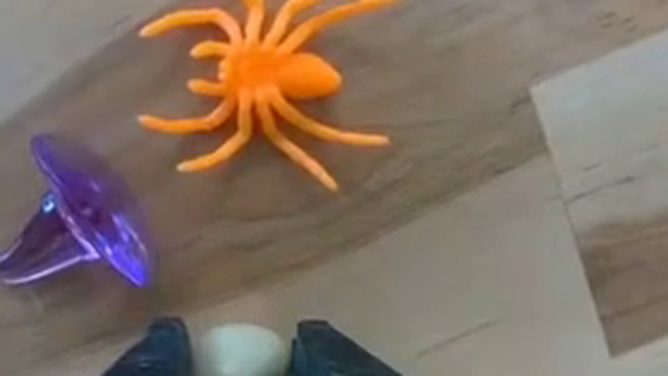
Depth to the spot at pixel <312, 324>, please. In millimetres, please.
Roughly 106 millimetres.

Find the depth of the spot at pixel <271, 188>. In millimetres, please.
Roughly 109 millimetres.

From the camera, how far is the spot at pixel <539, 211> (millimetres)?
Roughly 118 millimetres.

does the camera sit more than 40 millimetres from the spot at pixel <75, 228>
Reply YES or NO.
YES.

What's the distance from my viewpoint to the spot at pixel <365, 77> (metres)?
Roughly 0.11 metres.

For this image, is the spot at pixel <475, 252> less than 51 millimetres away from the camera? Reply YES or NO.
NO.

